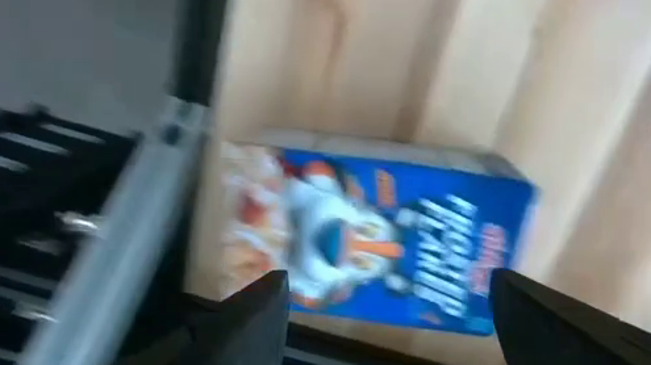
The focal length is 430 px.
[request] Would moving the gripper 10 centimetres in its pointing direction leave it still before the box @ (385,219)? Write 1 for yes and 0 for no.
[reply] 0
